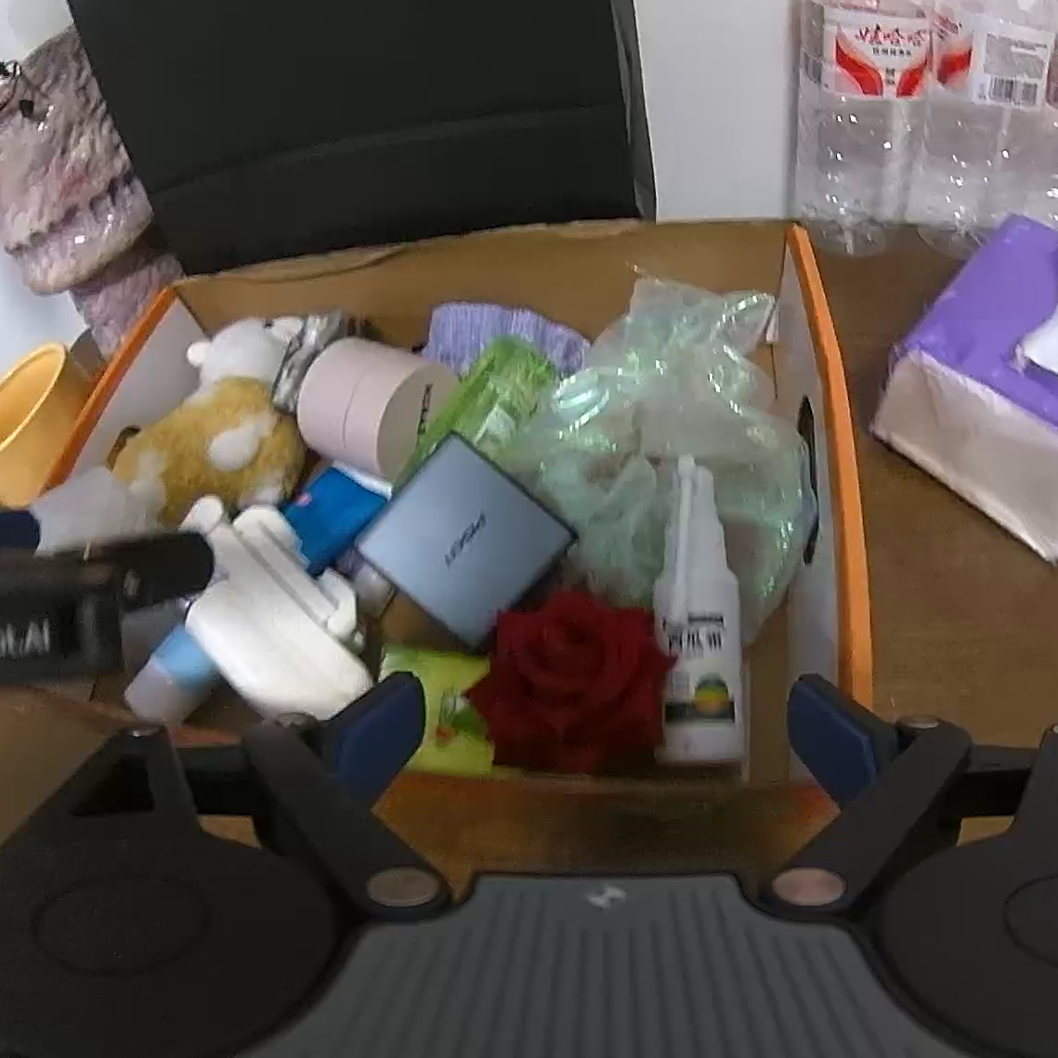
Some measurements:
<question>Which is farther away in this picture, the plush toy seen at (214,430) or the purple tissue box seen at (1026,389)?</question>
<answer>the plush toy</answer>
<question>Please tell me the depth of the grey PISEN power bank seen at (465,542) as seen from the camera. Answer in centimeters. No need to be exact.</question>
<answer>23 centimeters</answer>
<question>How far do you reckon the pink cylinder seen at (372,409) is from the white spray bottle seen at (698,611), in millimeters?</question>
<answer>147 millimeters</answer>
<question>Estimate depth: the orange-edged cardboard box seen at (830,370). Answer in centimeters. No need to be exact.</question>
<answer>22 centimeters</answer>
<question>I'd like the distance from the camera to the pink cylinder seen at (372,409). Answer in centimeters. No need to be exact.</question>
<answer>26 centimeters</answer>
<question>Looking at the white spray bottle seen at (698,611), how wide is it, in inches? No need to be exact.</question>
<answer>1 inch</answer>
